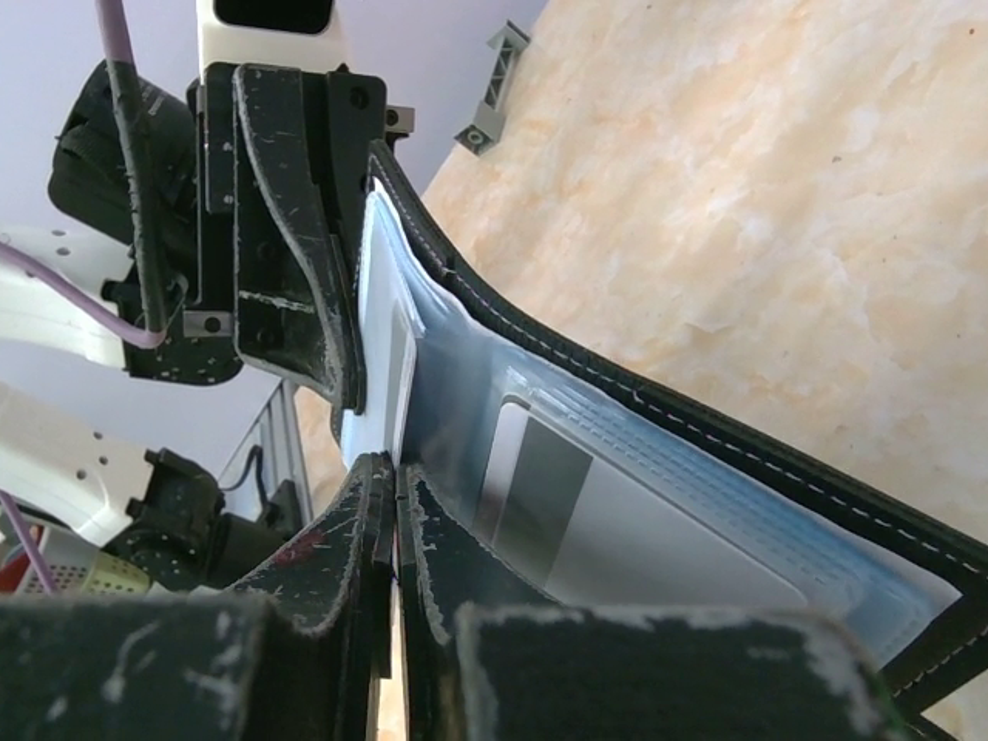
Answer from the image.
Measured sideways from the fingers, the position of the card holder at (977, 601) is eight centimetres right.
